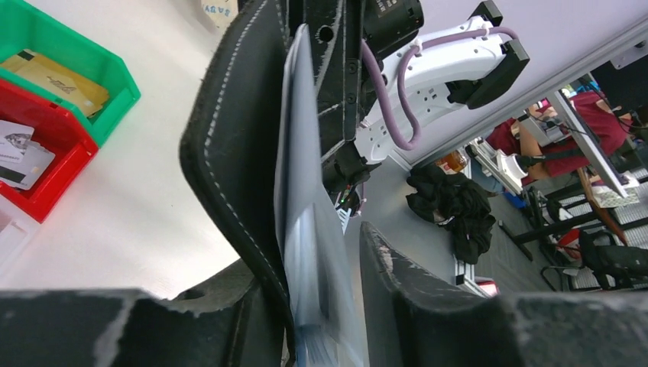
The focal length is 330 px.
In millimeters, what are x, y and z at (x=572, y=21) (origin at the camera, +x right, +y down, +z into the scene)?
(504, -338, 677)

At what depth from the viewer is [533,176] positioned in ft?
5.038

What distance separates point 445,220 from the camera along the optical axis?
933 mm

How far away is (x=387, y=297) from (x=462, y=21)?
816 millimetres

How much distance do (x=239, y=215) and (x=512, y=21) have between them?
831 mm

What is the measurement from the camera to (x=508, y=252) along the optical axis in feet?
10.951

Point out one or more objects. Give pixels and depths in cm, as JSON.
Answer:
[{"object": "red bin", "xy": [72, 172], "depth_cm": 40.9}, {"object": "card holder", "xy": [230, 146], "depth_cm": 7.7}, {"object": "green bin", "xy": [115, 87], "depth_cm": 49.8}]

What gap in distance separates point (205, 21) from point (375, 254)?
797 mm

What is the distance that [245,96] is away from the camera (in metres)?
0.083

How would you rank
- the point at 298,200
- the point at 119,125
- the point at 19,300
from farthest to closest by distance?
the point at 119,125
the point at 298,200
the point at 19,300

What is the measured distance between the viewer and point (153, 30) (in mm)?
629

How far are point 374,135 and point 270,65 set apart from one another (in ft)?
1.646

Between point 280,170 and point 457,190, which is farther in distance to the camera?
point 457,190

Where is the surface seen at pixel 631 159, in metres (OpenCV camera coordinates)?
(3.525, -0.292, 3.815)

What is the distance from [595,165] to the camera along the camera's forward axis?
93.6cm

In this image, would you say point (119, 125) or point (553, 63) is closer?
point (119, 125)

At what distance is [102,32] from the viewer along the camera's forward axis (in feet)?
1.832

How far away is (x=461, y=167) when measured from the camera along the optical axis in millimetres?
1001
